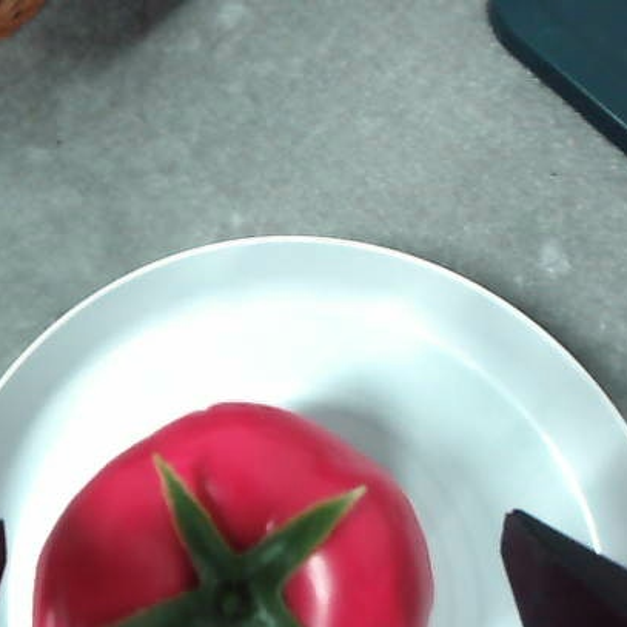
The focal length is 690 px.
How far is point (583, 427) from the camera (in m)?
0.167
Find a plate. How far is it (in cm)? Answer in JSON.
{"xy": [359, 338], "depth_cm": 18.8}
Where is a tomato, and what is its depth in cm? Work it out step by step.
Location: (120, 561)
Edge pixels: (37, 571), (430, 571)
Size in the image = 430 - 37 = 393 px
Physical size ≈ 7.5 cm
Distance = focal length × physical size / size in the image = 690 × 7.5 / 393 = 13.2 cm
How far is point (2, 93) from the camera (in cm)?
23.1
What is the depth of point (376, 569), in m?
0.123
